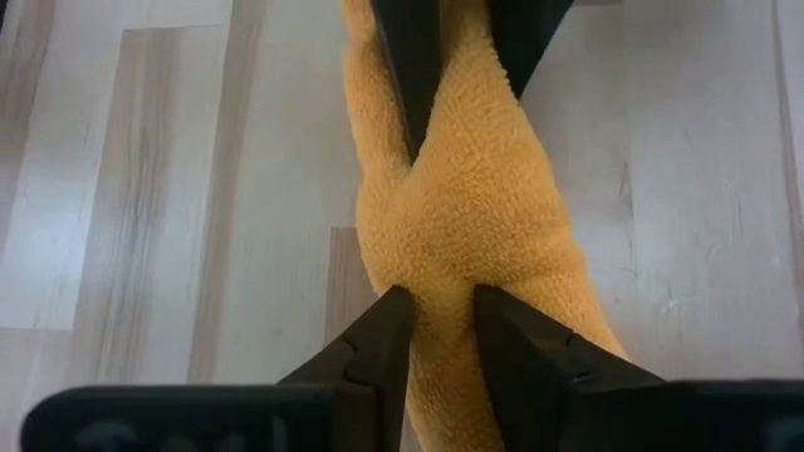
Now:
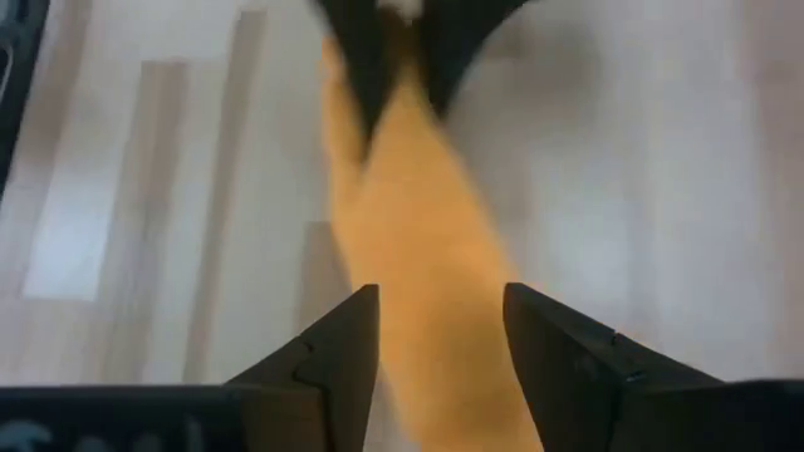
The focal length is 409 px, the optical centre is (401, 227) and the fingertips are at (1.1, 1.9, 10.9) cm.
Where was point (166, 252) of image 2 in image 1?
[155, 266]
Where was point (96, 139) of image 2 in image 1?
[66, 123]
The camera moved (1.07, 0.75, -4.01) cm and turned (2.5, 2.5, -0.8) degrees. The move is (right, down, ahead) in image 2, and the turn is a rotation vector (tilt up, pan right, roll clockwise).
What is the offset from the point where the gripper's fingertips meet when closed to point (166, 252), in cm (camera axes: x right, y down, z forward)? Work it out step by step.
Match in image 1: (155, 266)
Lens distortion: small
With the camera's turn undone = (155, 266) rotated by (-2.5, -2.5, 0.8) degrees = (128, 282)
Parallax in x = 128 − 166 = -38 px
Pixels from centre = 128 − 401 = -273 px
Depth = (focal length × move right − pixels from centre × move ahead) ÷ parallax = (409 × 1.07 − (-273) × (-4.01)) ÷ (-38) = (437.63 − 1094.73) ÷ (-38) = -657.1 ÷ (-38) = 17.3 cm
Right of the camera = (x − centre x) × depth ÷ focal length = (166 − 401) × 17.3 ÷ 409 = -9.9 cm
Down from the camera = (y − centre y) × depth ÷ focal length = (252 − 227) × 17.3 ÷ 409 = 1.1 cm
Offset = (right, down, depth) − fingertips = (-9.9, 1.1, 17.3) − (1.1, 1.9, 10.9) = (-11.0, -0.8, 6.4) cm
Between the fingers? no
